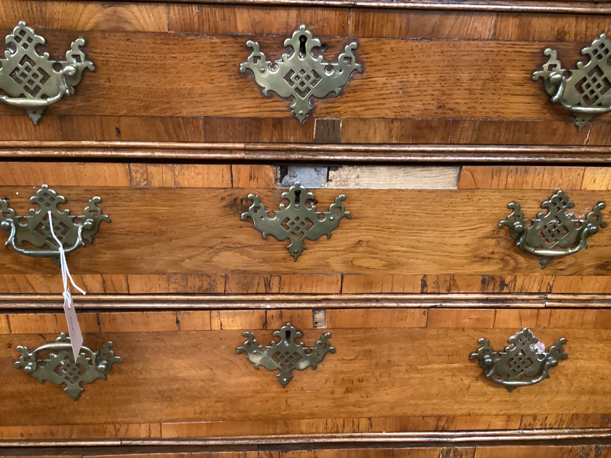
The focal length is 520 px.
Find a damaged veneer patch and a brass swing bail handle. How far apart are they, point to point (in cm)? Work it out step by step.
Damaged veneer patch: at (369, 176), depth ≈ 50.0 cm
Brass swing bail handle: at (553, 228), depth ≈ 51.2 cm
Offset across the image ≈ 19.0 cm
Depth offset = 51.2 − 50.0 = 1.2 cm
Straight-line distance = √(offset across the image² + depth offset²) = √(19.0² + 1.2²) = 19.0 cm
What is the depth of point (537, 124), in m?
0.485
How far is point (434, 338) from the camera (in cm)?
55.6
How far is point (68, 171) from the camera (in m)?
0.480
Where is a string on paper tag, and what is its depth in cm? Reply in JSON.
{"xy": [68, 298], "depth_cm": 48.2}
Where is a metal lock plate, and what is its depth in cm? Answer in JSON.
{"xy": [302, 71], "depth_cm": 45.7}
